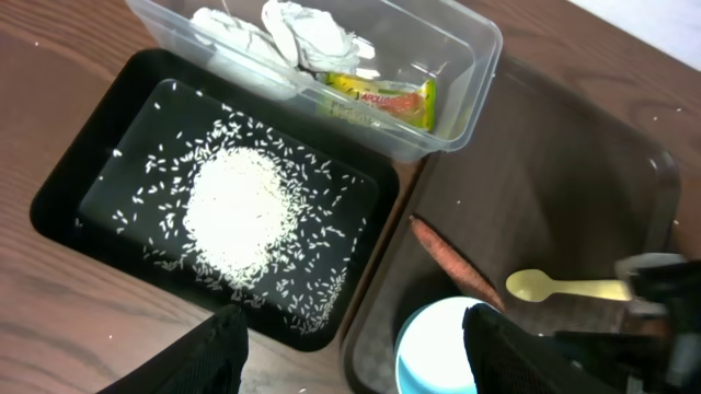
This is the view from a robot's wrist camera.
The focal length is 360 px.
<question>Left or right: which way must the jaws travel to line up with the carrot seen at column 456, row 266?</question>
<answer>For the carrot seen at column 456, row 266, it's right.</answer>
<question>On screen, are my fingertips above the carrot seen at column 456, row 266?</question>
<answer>No.</answer>
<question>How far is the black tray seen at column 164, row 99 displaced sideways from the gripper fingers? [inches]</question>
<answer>From here, 7.3 in left.</answer>
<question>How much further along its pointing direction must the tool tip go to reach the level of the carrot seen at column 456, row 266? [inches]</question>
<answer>Something like 8.6 in.</answer>
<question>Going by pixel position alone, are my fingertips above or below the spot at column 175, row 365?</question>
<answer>The fingertips appear above the spot at column 175, row 365 in the picture.</answer>
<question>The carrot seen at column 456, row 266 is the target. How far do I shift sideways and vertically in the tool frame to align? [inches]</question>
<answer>Shift 4.1 in right and 5.7 in down.</answer>
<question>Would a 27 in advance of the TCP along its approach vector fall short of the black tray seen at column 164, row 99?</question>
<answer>No.</answer>
